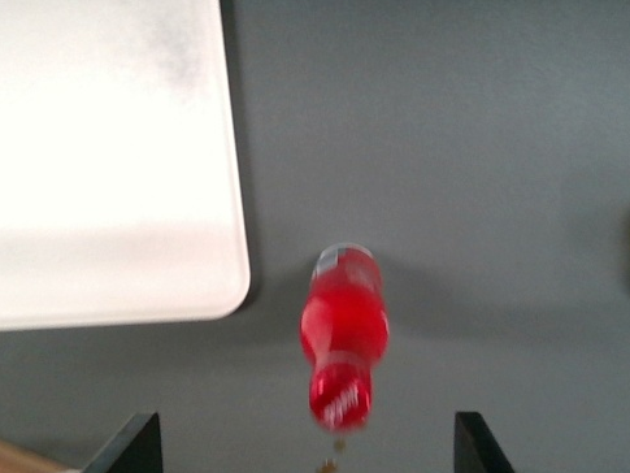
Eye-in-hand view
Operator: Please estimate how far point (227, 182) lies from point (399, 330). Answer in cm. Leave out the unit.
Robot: 17.7
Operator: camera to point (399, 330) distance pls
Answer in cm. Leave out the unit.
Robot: 39.8
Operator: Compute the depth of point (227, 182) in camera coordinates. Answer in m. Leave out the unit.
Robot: 0.377
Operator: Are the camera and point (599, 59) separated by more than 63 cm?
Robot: nope
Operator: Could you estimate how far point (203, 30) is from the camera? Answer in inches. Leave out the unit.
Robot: 14.0
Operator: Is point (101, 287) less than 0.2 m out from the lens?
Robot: nope
